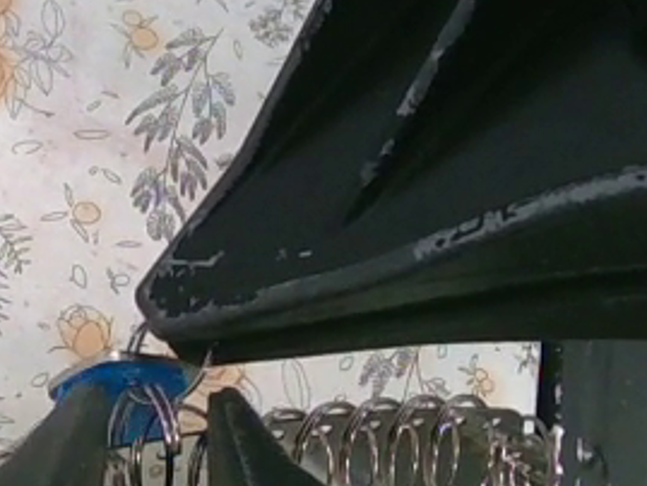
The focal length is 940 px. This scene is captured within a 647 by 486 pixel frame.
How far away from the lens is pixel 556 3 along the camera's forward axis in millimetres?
125

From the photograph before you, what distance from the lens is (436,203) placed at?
4.77 inches

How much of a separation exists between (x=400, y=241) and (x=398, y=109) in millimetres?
18

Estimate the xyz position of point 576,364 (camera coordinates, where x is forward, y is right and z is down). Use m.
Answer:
(0.346, 0.088, 0.043)

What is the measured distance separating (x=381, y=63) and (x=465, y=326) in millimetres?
40

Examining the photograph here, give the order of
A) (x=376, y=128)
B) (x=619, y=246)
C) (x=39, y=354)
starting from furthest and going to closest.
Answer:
1. (x=39, y=354)
2. (x=376, y=128)
3. (x=619, y=246)

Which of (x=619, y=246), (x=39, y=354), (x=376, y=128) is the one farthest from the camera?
(x=39, y=354)

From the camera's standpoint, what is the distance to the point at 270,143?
0.463 ft

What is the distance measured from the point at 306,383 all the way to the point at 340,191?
0.18 meters

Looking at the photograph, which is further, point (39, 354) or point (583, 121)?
point (39, 354)

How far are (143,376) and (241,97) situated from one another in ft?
0.74

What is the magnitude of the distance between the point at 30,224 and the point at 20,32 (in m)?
0.09

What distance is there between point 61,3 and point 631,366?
9.97 inches

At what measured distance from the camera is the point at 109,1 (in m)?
0.37

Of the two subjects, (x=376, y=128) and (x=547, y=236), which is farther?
(x=376, y=128)

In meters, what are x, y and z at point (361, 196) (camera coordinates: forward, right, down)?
(0.126, 0.005, -0.006)

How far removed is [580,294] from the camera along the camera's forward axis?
0.12 metres

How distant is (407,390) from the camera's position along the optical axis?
317mm

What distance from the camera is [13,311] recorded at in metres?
0.28

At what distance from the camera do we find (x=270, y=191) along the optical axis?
5.41 inches

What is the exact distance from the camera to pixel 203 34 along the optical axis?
1.239ft

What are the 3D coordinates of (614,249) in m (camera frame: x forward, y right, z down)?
(0.106, 0.031, 0.001)

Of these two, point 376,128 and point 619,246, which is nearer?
point 619,246
